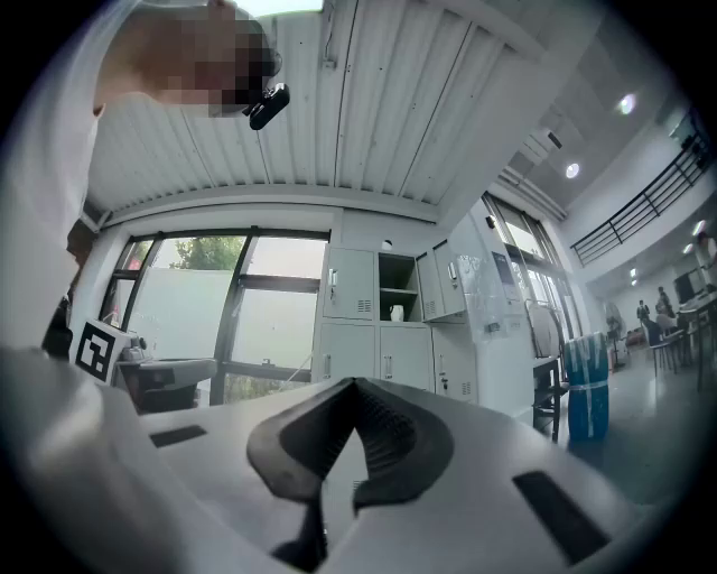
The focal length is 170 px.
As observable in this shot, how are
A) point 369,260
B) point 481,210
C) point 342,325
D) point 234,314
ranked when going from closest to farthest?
point 342,325
point 369,260
point 234,314
point 481,210

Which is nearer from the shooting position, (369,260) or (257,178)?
(369,260)

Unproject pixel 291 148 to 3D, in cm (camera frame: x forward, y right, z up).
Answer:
(125.5, -62.2, 134.6)

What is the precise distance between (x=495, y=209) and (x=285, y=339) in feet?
15.547

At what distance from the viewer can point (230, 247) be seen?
165.0cm

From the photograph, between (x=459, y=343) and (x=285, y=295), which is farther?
(x=285, y=295)

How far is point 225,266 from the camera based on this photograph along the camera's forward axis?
1558mm

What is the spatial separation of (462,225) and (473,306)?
60.60 inches

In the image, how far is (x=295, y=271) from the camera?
1.669m

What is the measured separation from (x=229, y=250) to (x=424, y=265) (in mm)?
2004

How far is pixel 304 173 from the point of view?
1.517 metres

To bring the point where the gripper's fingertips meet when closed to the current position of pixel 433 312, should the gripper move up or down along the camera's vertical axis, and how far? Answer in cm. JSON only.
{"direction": "down", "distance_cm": 5.7}

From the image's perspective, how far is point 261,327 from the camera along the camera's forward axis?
4.475 feet

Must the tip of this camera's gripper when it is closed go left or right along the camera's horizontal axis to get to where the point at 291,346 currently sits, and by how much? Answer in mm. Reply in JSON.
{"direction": "left", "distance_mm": 554}

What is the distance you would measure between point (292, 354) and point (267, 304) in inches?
20.55

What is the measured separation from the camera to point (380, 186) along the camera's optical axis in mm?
1695

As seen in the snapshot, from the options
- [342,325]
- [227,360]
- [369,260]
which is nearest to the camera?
[342,325]

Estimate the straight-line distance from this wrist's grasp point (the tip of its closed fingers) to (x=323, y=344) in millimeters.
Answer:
698

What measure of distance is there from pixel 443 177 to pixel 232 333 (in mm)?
2602

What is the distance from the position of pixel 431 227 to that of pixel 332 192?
122.8 centimetres

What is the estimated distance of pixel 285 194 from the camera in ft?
5.059

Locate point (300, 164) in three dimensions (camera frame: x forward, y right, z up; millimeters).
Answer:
(1418, -574, 1277)

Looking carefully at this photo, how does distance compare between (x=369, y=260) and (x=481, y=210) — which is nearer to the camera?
(x=369, y=260)

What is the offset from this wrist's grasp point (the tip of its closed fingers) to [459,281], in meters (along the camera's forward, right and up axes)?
(0.641, 0.500, 0.099)

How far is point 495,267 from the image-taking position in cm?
184.7

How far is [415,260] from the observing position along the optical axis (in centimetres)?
104.7

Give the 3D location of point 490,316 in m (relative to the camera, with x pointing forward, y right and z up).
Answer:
(1.020, 0.937, -0.179)
